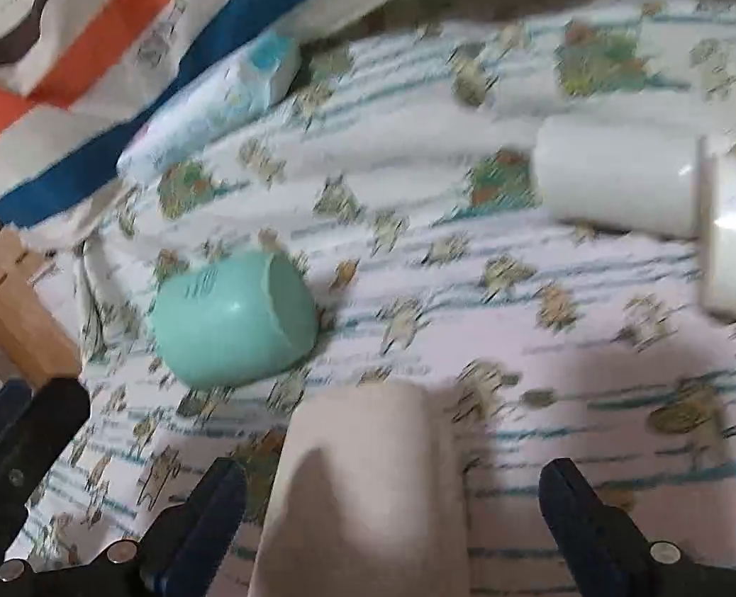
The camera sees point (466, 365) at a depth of 9.5 in.
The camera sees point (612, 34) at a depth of 9.5 in.
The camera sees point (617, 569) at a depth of 2.1 in.
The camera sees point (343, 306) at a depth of 13.4 in.
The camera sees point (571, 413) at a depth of 7.3 in.
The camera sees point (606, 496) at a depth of 5.7 in.
